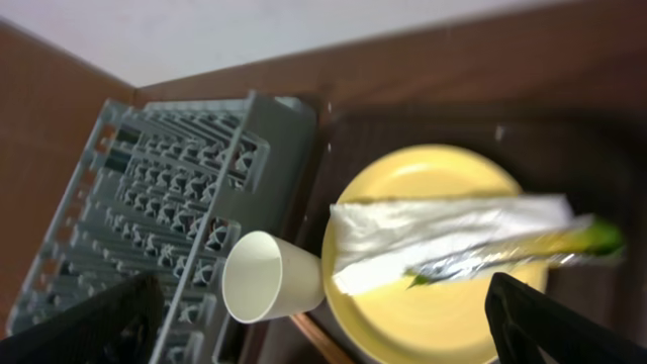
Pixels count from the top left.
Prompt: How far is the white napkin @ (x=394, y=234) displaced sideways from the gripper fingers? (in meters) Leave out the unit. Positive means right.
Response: +0.065

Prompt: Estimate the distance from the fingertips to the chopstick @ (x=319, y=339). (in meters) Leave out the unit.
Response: 0.250

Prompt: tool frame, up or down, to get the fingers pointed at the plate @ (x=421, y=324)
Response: down

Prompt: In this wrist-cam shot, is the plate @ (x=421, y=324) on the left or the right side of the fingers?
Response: right

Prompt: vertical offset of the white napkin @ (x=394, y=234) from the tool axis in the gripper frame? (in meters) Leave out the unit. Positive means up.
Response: -0.094

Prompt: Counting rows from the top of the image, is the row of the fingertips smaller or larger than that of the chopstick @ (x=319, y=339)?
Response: smaller

